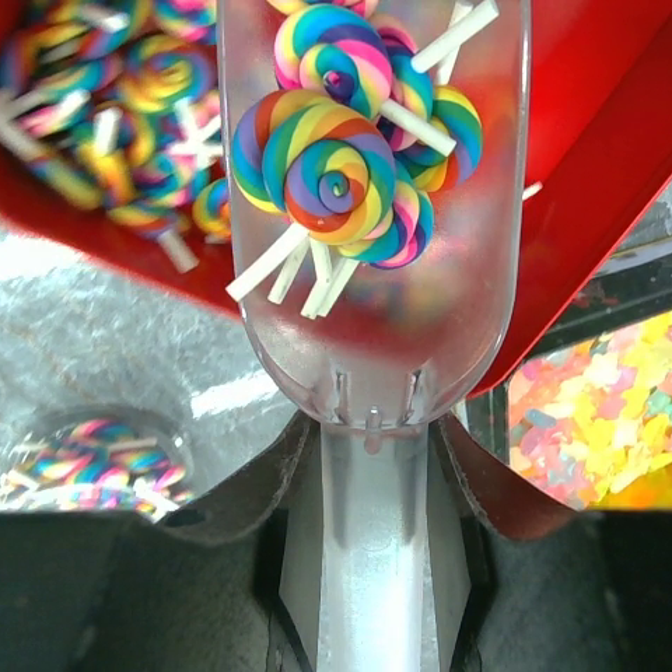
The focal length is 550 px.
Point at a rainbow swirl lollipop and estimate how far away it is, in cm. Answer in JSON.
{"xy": [329, 52], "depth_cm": 9.5}
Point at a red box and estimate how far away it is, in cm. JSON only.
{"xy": [634, 77], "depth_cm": 21.2}
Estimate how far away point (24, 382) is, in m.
0.212
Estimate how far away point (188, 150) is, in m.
0.174
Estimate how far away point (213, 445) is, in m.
0.255
